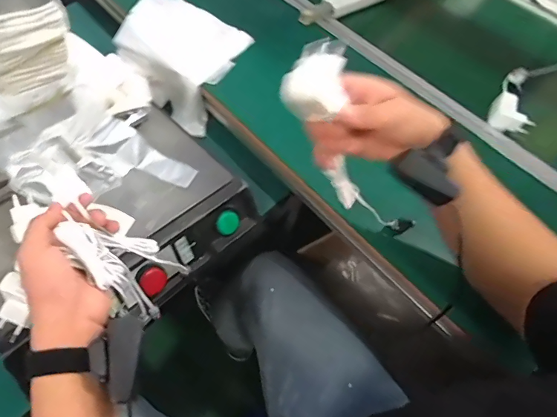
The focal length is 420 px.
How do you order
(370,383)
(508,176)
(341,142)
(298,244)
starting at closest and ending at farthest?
1. (341,142)
2. (370,383)
3. (508,176)
4. (298,244)

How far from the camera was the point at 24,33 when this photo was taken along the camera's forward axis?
1.202 feet

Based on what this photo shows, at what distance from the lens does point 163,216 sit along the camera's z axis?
1.761 feet

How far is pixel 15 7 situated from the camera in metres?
0.36

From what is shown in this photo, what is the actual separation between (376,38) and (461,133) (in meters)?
0.34

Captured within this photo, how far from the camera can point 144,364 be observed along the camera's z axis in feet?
3.31

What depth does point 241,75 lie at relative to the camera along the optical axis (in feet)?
2.70

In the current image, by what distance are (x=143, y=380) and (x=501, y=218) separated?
0.87 m

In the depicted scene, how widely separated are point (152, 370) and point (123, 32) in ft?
2.58

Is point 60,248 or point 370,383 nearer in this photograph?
point 60,248

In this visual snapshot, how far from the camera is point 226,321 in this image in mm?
1108

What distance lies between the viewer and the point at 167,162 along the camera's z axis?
594mm

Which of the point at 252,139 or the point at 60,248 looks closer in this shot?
the point at 60,248

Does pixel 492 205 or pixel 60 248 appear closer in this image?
pixel 60 248

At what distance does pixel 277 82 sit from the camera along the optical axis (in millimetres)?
833

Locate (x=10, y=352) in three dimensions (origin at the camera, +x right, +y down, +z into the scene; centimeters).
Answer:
(-29.4, 15.9, 41.8)

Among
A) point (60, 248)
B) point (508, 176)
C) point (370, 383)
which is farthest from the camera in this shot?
point (508, 176)

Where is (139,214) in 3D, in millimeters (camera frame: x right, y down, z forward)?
(-186, 7, 535)

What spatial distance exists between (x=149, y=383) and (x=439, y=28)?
41.53 inches

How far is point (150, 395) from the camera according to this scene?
0.98m

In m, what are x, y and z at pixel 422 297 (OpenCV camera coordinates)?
(0.179, 0.114, 0.564)

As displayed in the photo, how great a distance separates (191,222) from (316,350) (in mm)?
278

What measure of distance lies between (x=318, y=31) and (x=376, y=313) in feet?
2.26
